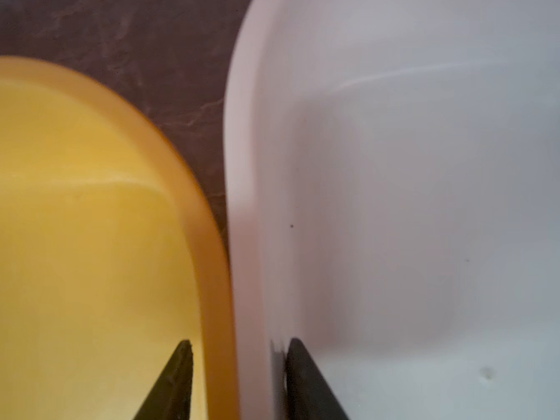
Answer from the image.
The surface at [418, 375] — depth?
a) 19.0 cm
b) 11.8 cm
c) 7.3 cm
b) 11.8 cm
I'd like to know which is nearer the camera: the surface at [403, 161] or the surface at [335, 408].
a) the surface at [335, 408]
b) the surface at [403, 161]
a) the surface at [335, 408]
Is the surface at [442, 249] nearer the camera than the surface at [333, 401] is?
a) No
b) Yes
a) No
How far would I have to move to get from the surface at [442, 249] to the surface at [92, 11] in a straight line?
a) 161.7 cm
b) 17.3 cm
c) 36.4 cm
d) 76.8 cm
b) 17.3 cm
